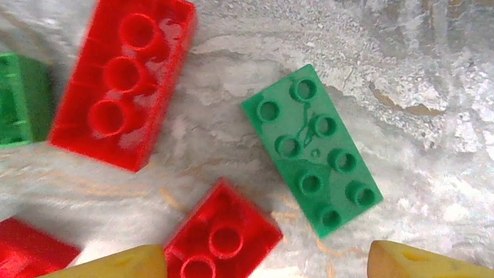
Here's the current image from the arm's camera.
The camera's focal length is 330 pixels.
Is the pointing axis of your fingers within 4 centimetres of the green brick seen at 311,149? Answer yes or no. Yes.
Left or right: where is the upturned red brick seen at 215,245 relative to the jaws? Left.
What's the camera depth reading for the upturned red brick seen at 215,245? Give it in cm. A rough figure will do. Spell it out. Twelve centimetres.
